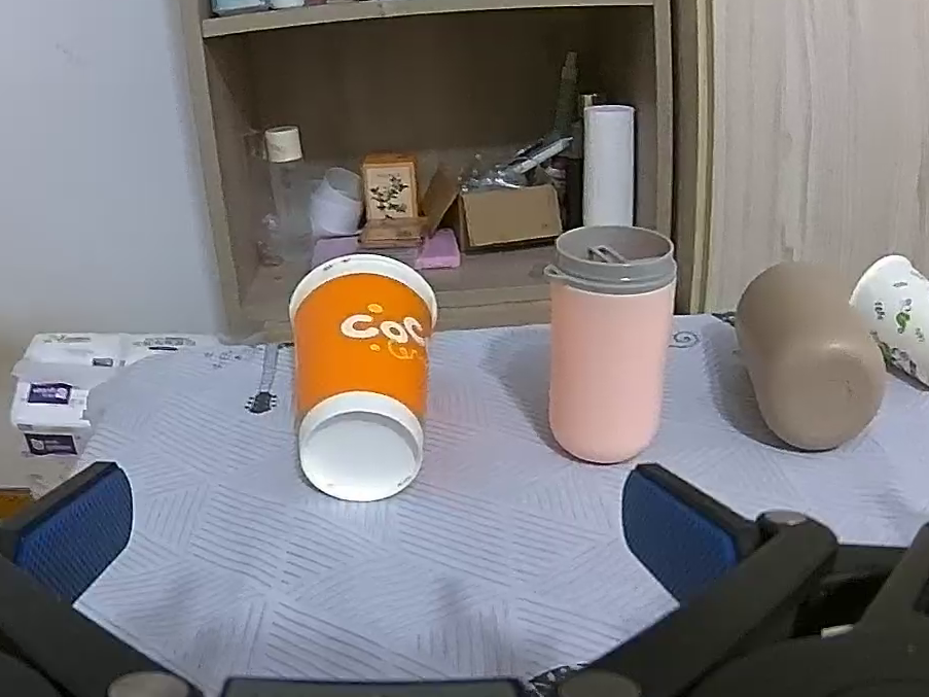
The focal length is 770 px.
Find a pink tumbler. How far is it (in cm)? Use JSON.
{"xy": [607, 348], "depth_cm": 34.4}
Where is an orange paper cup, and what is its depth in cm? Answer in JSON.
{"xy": [362, 382], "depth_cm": 36.1}
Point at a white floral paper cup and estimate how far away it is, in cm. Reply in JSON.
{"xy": [916, 320], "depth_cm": 38.7}
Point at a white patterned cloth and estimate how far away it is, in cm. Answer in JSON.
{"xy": [463, 562], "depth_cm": 31.9}
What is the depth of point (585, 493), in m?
0.354
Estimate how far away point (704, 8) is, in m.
0.634
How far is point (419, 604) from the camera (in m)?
0.298
